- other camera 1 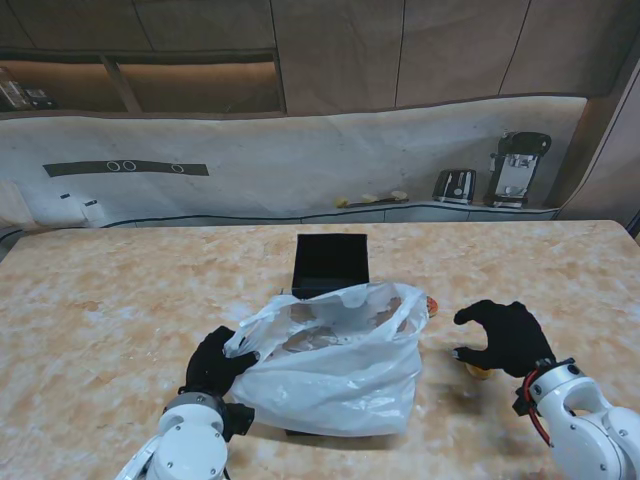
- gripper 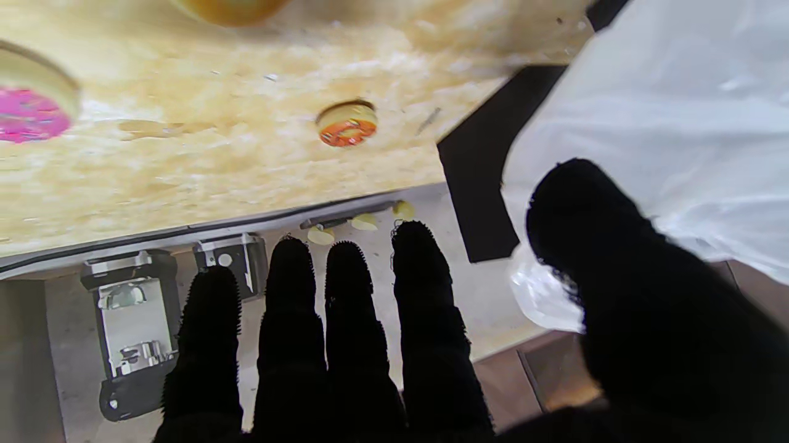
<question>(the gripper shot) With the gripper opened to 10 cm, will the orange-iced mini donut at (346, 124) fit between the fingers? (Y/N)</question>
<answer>Y</answer>
